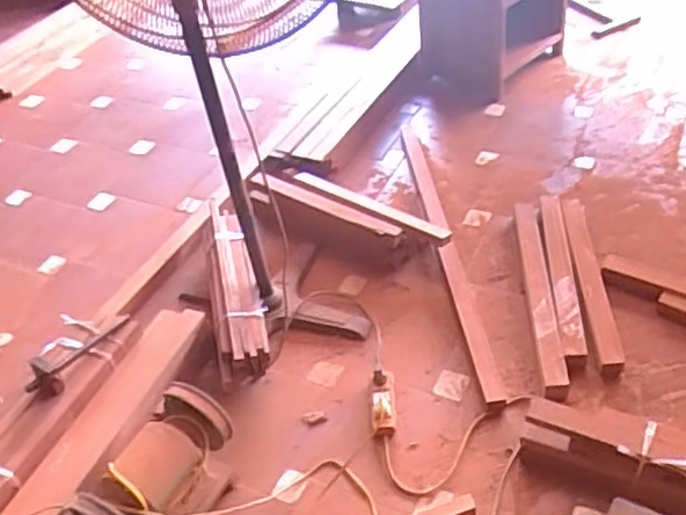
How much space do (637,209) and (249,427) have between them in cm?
131.9

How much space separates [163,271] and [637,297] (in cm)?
132.1

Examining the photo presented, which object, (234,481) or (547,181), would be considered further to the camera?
(547,181)

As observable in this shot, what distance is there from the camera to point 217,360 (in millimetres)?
1765

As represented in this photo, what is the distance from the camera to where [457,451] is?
1.583 metres

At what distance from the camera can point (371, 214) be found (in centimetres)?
202.9

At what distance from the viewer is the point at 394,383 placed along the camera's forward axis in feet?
5.693

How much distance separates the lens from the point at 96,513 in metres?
1.364

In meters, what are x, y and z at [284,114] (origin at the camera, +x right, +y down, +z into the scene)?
(-0.226, -0.556, 2.836)

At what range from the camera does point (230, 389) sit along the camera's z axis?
175.1 cm

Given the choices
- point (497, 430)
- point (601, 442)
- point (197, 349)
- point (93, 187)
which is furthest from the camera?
point (93, 187)

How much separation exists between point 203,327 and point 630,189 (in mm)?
1380

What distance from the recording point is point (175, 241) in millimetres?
2166

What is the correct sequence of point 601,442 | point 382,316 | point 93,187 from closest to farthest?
point 601,442, point 382,316, point 93,187

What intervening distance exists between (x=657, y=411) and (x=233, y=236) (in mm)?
1177

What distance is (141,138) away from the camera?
8.746 feet

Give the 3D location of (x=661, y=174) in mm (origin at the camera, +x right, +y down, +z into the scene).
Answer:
(1043, -272, 2323)

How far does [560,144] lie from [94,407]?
170.4cm

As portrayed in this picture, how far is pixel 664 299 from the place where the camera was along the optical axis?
1.840 metres

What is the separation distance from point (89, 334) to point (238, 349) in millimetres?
358

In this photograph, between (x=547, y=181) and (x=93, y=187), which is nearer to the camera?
(x=547, y=181)

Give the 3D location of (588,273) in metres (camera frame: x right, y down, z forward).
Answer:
(0.651, 0.042, 1.892)

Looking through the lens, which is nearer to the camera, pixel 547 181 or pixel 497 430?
pixel 497 430
